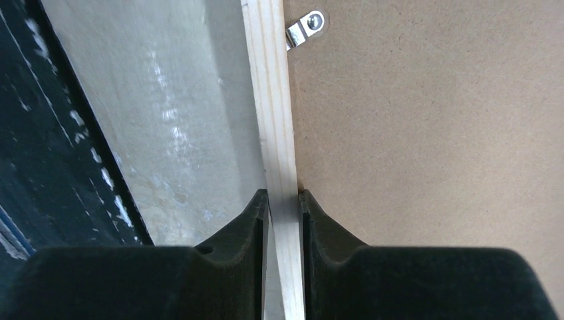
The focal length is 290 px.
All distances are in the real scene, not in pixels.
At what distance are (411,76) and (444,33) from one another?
24 mm

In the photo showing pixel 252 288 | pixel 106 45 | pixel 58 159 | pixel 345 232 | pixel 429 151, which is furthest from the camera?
pixel 429 151

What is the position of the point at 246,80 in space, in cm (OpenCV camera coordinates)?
(-2.0, -4.2, 14.3)

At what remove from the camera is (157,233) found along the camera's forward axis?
7.21 inches

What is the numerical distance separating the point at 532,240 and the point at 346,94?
19.8 cm

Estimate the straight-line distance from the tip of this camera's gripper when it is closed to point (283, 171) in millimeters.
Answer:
12

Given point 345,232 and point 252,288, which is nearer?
point 252,288

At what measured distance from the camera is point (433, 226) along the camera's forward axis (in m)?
0.204

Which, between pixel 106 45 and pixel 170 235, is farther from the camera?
pixel 170 235

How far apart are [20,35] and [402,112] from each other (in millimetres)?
182

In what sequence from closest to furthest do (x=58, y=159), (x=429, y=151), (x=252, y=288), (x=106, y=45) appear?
(x=252, y=288)
(x=106, y=45)
(x=58, y=159)
(x=429, y=151)

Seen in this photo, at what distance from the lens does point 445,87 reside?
0.154m

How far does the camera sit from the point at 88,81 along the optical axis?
13.4 centimetres

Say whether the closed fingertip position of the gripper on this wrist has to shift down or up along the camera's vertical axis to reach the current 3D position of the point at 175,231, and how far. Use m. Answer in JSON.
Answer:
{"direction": "down", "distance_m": 0.027}

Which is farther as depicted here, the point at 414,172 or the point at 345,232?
the point at 414,172

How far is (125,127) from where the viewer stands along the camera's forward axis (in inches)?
5.77

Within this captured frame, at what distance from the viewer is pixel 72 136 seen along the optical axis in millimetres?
143

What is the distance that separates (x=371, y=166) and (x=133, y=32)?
14.2 cm

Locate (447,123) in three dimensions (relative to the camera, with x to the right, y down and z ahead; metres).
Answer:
(0.093, -0.024, 0.166)

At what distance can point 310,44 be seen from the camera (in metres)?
0.137

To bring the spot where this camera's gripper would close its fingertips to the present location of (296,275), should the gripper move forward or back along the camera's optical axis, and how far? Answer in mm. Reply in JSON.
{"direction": "forward", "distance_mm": 33}

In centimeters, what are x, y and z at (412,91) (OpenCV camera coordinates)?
(6.7, -3.9, 15.4)

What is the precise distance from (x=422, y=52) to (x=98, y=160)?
0.176 meters

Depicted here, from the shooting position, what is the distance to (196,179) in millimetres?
167

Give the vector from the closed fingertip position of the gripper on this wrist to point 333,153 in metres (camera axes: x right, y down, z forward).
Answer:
(0.028, -0.022, 0.018)

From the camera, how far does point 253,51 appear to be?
0.416 feet

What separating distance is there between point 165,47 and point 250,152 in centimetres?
6.6
